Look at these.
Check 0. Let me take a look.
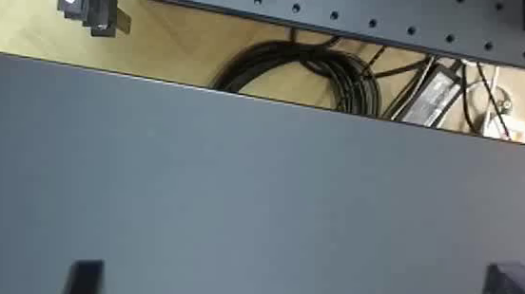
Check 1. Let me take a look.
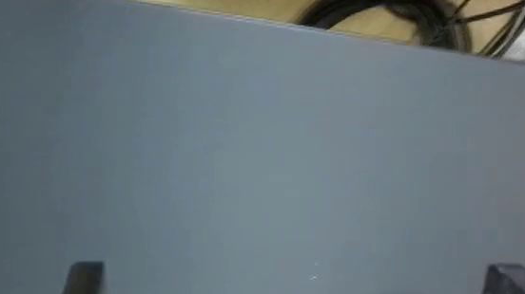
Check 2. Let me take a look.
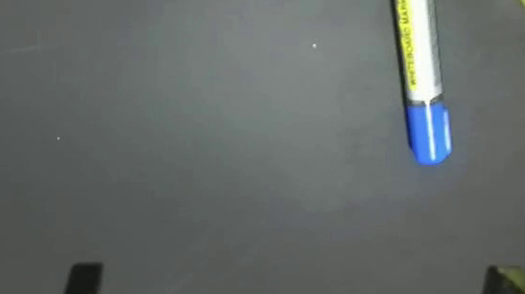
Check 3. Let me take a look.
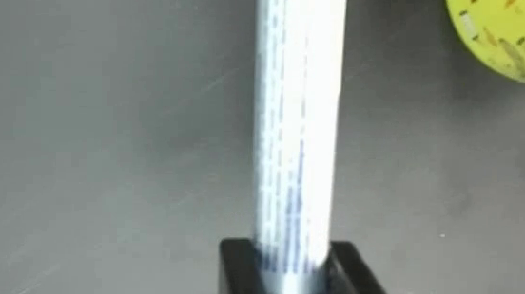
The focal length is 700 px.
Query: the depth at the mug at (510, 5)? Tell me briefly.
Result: Maybe 20.2 cm.
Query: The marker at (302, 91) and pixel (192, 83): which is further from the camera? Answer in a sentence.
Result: Pixel (192, 83), it's more distant.
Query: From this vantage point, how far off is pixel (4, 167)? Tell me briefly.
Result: 28.5 cm, roughly.
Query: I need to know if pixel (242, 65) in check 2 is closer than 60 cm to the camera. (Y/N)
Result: Y
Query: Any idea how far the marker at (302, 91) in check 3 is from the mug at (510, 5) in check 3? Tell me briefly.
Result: approx 7.9 cm
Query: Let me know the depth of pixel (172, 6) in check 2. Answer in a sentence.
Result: The camera is 36.4 cm from pixel (172, 6) in check 2.
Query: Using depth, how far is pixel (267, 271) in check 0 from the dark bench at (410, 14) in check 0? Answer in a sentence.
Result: I get 24.4 cm.
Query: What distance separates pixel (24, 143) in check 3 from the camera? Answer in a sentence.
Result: I'd say 28.3 cm.
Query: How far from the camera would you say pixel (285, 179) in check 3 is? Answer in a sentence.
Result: It's roughly 15.8 cm from the lens.
